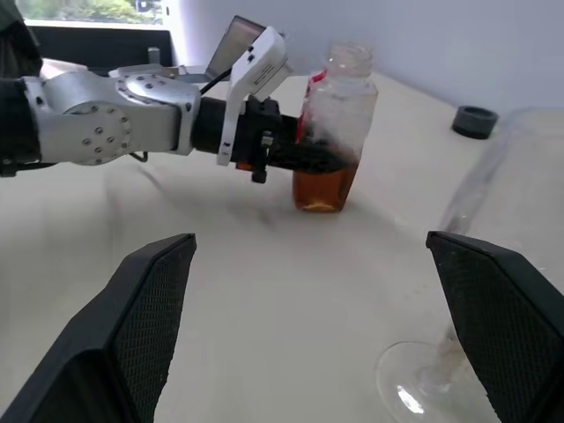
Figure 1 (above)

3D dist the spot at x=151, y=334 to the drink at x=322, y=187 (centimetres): 30
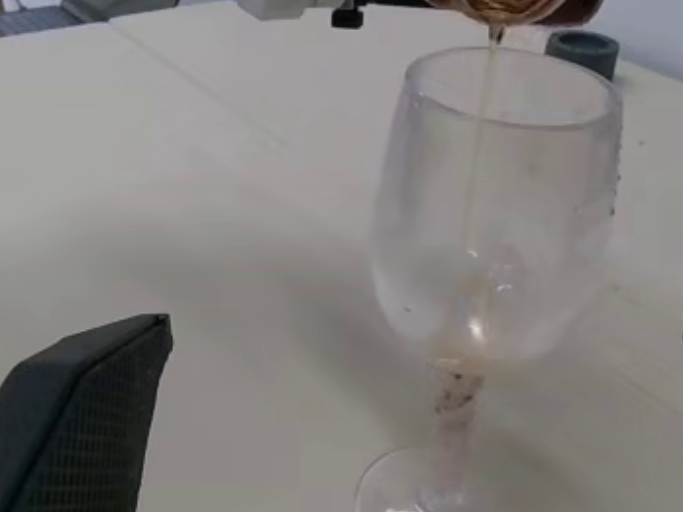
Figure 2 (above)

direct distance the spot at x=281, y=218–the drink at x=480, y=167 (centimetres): 29
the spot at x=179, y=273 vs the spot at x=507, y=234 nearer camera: spot at x=507, y=234
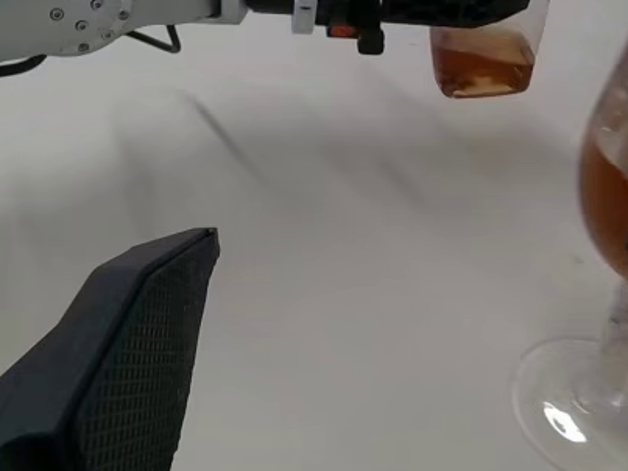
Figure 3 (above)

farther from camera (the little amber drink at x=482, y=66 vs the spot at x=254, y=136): spot at x=254, y=136
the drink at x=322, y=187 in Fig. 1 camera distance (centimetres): 36
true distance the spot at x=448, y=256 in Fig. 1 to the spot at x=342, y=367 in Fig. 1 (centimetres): 17
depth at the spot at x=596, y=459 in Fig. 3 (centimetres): 24
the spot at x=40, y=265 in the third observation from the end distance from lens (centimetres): 29
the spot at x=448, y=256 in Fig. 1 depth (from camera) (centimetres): 9
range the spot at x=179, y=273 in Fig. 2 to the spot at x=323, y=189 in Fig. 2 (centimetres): 13
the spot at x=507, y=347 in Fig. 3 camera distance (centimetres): 28
